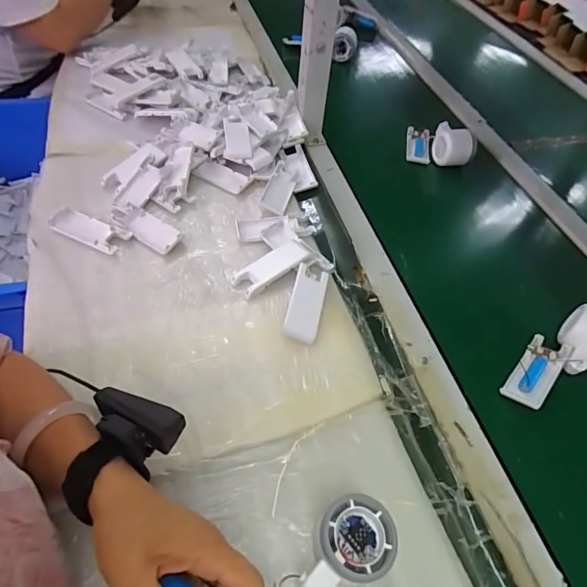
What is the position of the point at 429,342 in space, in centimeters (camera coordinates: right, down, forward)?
(16.1, 5.8, 48.1)

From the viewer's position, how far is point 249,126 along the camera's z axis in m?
0.64

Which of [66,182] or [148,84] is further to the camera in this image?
[148,84]

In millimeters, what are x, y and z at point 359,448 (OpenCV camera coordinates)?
(64, 150, 392)

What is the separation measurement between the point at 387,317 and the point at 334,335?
0.08m

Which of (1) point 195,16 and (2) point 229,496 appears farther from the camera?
(1) point 195,16

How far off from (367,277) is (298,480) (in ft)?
0.86

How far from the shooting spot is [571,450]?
697 mm

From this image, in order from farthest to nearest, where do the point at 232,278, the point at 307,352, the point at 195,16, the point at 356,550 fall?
the point at 195,16 > the point at 232,278 > the point at 307,352 > the point at 356,550

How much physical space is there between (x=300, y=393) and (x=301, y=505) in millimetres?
103

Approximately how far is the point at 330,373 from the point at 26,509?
0.914 ft

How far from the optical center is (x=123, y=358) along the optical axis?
431 mm

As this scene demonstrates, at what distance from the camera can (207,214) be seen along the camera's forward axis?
0.57 meters

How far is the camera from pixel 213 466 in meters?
0.37

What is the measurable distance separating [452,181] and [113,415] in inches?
25.00

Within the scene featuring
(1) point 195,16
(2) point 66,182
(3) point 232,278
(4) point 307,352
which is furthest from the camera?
(1) point 195,16

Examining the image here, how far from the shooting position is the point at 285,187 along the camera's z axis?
24.21 inches

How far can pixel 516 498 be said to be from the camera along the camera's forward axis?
381 millimetres

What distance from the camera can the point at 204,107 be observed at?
70.4cm

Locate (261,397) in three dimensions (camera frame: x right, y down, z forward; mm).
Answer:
(-33, 106, 412)

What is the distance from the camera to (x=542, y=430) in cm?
72.3

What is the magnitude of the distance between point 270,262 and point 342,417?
8.19 inches

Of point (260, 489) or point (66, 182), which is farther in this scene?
point (66, 182)
